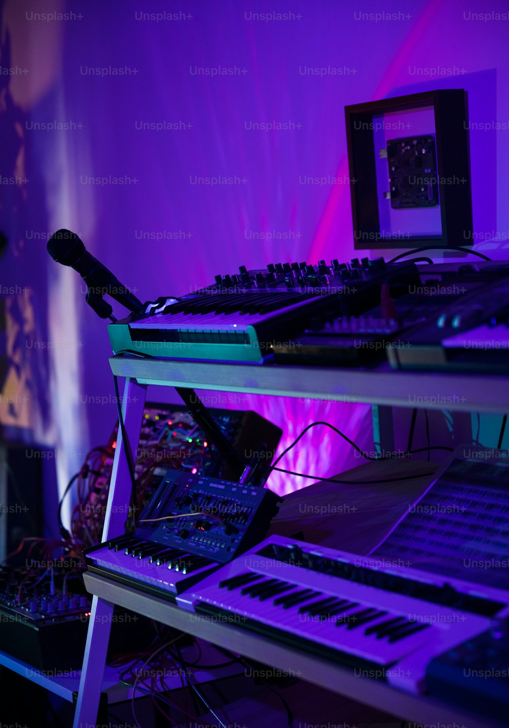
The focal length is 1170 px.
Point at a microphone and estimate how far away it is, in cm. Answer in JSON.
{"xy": [91, 274], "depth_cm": 186.1}
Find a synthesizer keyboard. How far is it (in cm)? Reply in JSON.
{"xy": [256, 309], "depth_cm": 164.7}
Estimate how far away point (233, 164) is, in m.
2.534
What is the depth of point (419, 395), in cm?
141.7
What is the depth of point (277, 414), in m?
2.538
